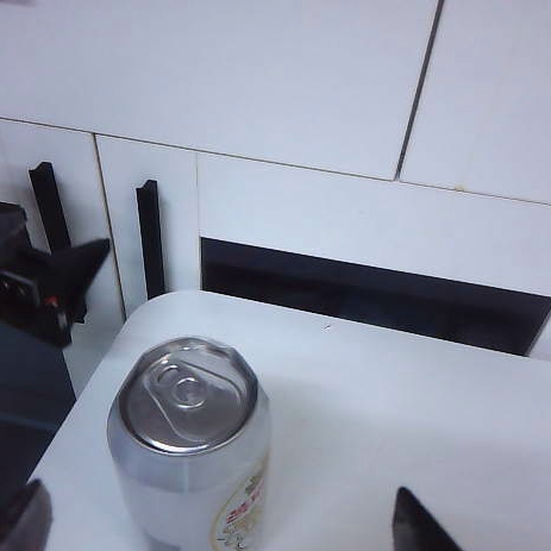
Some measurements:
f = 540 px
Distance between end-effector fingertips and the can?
~103 mm
